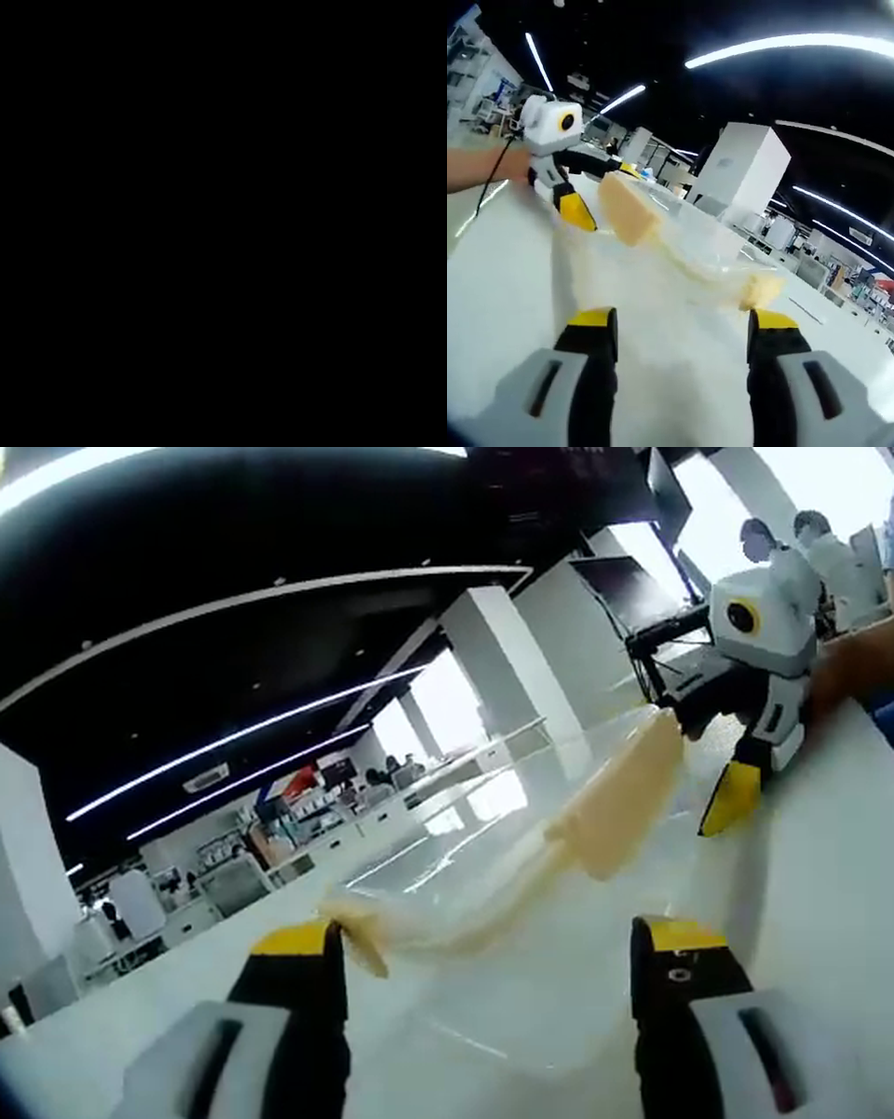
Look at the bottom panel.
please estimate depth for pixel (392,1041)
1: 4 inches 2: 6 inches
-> 2
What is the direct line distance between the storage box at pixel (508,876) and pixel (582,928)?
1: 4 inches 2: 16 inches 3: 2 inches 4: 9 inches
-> 1
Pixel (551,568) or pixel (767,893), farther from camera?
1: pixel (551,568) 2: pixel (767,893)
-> 1
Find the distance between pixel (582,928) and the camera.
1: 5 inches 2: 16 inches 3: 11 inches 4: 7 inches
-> 4
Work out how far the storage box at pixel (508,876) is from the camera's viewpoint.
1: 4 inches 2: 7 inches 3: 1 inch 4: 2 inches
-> 1
